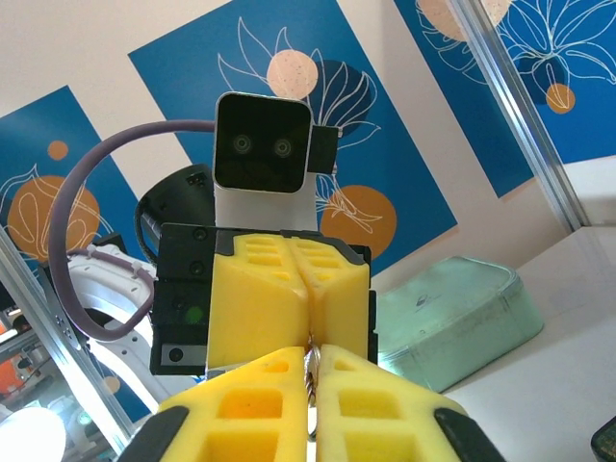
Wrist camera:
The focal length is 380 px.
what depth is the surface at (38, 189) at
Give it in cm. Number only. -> 69.9
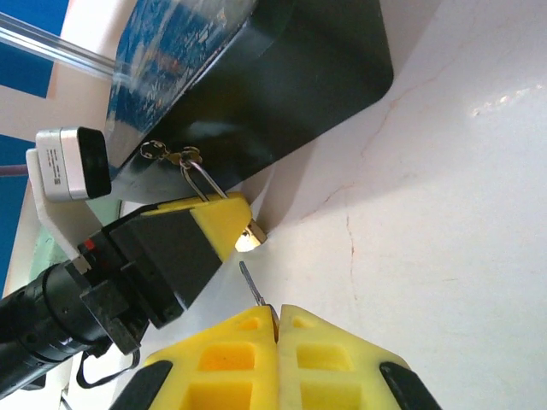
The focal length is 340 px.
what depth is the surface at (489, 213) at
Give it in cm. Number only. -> 12.3
